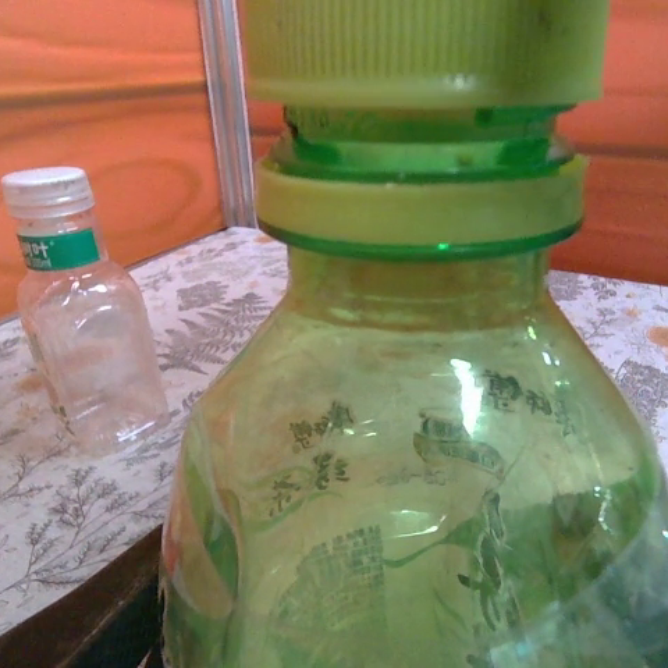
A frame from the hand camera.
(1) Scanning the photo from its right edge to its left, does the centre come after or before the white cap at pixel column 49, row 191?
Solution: before
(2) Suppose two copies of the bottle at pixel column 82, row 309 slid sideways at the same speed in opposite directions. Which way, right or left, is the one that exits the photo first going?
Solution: left
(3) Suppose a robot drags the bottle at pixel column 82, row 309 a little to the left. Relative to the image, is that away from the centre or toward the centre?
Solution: away from the centre
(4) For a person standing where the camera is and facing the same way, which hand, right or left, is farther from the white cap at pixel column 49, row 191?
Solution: right
